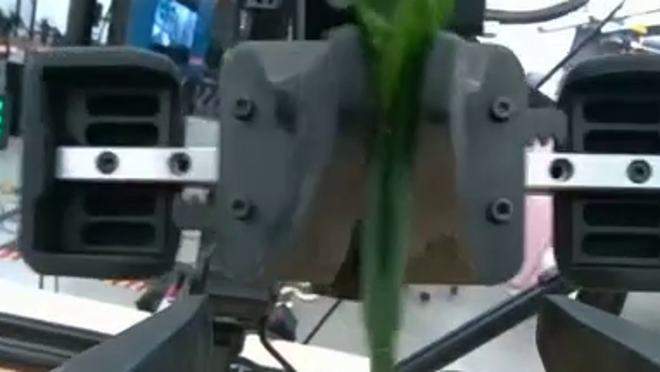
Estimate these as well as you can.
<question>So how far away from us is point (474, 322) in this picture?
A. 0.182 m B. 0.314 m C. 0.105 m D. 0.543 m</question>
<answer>D</answer>
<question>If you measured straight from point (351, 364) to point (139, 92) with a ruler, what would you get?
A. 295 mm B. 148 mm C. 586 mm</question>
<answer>C</answer>
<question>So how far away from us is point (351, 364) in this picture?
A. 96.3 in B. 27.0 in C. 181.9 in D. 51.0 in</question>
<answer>B</answer>
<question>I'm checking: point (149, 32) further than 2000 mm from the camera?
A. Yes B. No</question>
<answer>B</answer>
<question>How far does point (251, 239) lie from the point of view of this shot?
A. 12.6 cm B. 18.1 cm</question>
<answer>A</answer>
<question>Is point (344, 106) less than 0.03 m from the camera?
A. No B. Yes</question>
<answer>A</answer>
